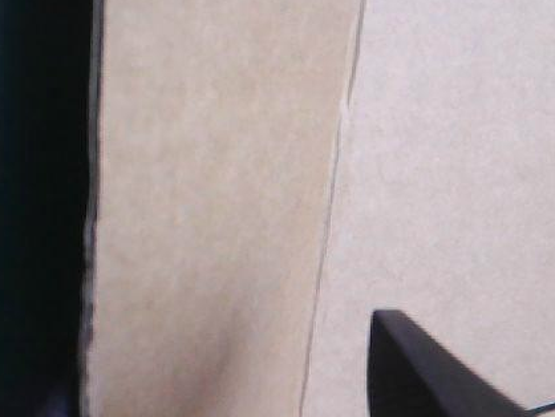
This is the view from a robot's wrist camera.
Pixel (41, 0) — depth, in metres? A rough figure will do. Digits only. 0.13
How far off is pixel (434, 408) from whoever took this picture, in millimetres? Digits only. 87
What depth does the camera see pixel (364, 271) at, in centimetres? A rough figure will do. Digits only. 20
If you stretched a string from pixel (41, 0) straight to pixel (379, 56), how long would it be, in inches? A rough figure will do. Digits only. 3
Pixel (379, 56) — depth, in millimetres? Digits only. 174
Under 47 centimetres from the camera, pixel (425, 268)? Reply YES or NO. YES
